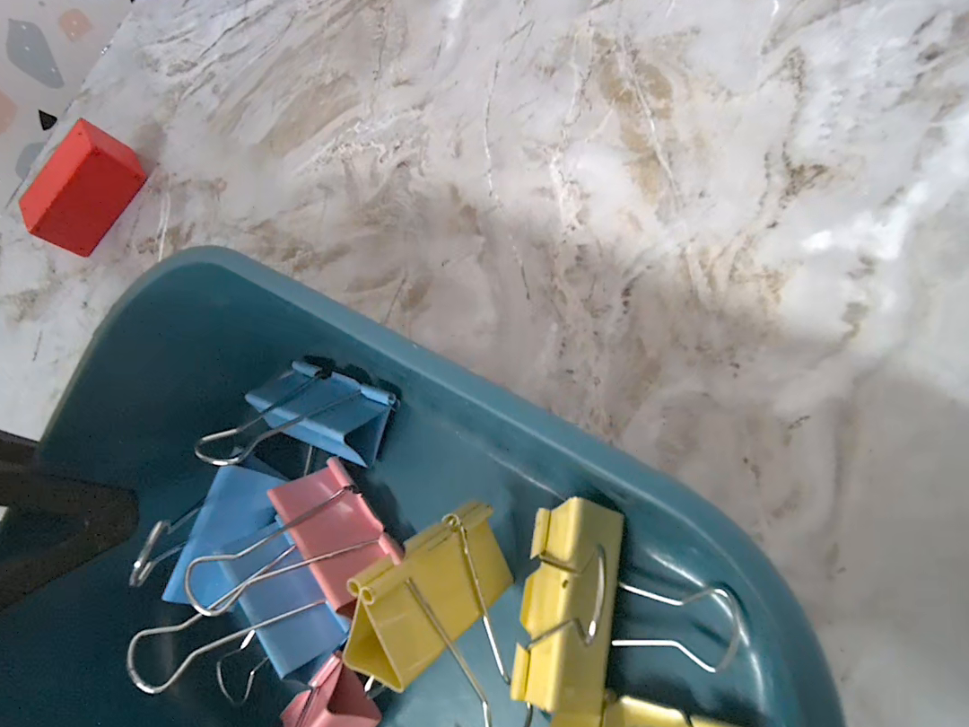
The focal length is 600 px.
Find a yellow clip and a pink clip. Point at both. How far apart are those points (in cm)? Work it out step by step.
Yellow clip: at (457, 570), depth ≈ 16.9 cm
Pink clip: at (344, 521), depth ≈ 20.6 cm
Difference across the image ≈ 4.5 cm
Depth difference = 20.6 - 16.9 = 3.7 cm
Distance = √(difference across the image² + depth difference²) = √(4.5² + 3.7²) = 5.8 cm
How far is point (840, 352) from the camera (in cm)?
16.7
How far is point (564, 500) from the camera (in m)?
0.186
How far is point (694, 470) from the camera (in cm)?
17.6
